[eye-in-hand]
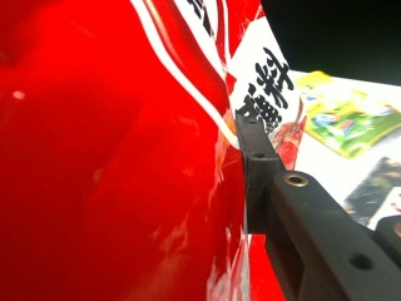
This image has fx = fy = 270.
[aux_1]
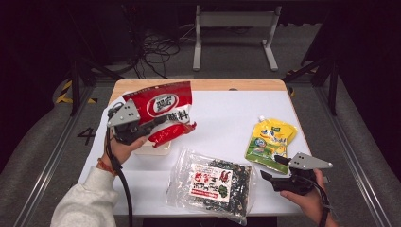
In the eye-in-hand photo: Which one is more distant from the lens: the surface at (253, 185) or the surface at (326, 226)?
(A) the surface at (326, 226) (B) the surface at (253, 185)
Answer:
(B) the surface at (253, 185)
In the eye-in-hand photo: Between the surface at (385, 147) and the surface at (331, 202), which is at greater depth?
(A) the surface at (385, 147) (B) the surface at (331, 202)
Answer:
(A) the surface at (385, 147)
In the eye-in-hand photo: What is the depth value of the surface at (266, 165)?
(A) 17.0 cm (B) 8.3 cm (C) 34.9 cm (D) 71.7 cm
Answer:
(B) 8.3 cm
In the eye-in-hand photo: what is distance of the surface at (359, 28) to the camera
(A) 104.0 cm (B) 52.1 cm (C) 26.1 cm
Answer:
(B) 52.1 cm
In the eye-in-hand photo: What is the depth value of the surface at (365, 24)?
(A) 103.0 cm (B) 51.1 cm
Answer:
(B) 51.1 cm
